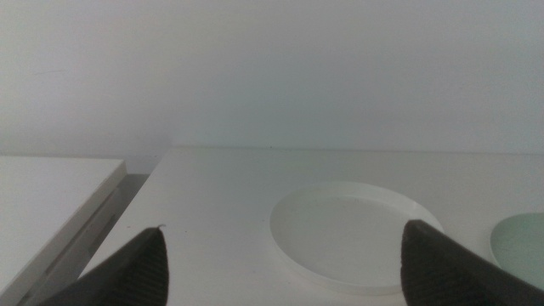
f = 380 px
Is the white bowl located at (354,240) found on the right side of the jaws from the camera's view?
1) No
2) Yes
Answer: 2)
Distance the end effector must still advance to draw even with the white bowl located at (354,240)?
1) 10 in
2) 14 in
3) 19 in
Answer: 1)
